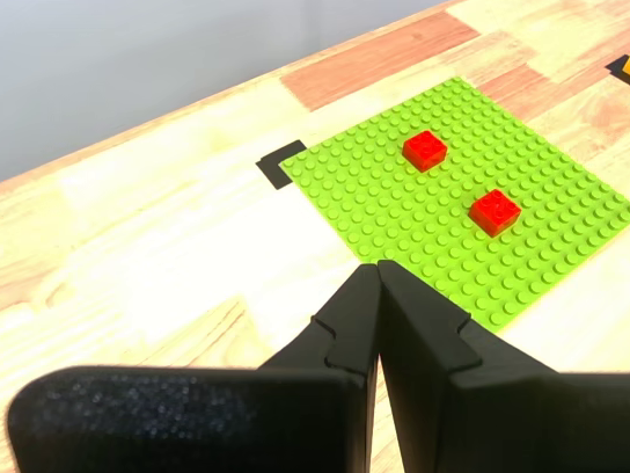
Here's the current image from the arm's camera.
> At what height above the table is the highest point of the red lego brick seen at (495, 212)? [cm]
Approximately 2.2 centimetres
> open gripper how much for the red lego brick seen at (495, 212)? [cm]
Approximately 3.5 centimetres
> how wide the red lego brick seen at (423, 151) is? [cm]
Approximately 3.6 centimetres
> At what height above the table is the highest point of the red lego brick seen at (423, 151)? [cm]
Approximately 2.1 centimetres
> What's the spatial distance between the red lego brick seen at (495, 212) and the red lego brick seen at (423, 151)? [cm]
Approximately 9.5 centimetres
